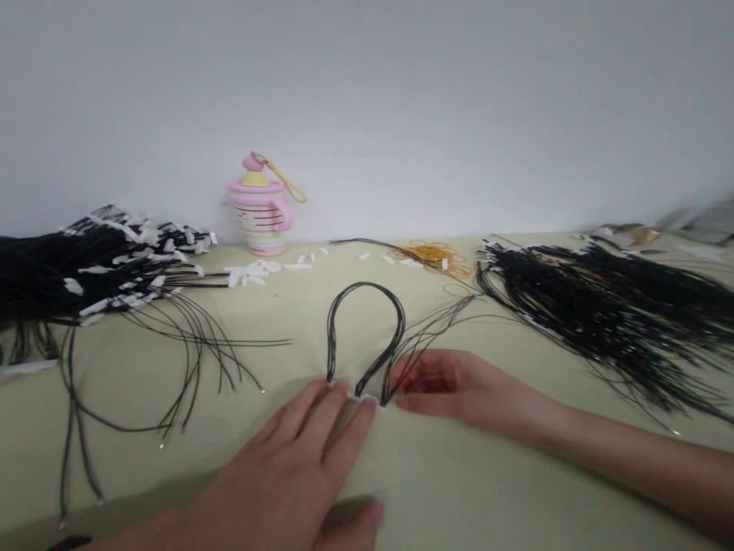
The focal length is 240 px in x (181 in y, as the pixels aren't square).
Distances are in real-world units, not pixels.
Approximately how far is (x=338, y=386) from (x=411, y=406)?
6.8 centimetres

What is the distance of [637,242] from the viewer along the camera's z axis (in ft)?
2.43

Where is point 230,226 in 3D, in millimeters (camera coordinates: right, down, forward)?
(-294, -140, 496)

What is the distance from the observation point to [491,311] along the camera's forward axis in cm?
37.6

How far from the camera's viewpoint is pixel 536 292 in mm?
432

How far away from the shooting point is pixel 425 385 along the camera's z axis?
0.768 ft

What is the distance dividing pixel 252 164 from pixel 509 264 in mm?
520

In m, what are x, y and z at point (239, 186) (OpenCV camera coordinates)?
(-0.208, -0.193, 0.377)

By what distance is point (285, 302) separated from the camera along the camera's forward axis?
34.2 centimetres

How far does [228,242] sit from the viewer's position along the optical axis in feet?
1.66

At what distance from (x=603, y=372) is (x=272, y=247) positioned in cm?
51.9

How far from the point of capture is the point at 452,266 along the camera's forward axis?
506 mm

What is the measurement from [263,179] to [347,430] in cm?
45.0

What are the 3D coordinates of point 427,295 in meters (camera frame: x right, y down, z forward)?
(0.096, 0.044, 0.405)

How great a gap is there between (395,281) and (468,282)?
0.13 meters

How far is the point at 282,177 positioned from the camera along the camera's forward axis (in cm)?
38.9

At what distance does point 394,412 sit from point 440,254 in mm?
425

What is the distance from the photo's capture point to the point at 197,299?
0.33m
